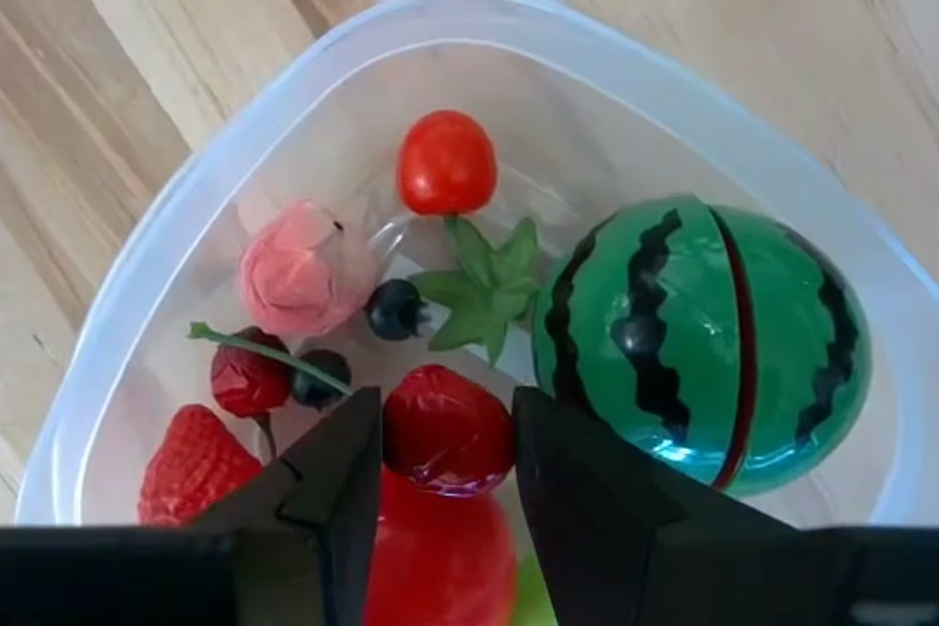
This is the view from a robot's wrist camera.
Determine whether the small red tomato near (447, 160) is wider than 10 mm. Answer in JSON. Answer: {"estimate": true}
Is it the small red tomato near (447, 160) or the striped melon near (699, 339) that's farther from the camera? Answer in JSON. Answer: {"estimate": "small red tomato"}
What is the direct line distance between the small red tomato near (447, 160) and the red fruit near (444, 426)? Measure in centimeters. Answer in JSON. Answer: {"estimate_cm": 6.6}
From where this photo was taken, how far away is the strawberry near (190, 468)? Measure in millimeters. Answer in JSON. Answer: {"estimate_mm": 123}
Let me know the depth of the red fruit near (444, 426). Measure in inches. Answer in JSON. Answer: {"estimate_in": 3.9}
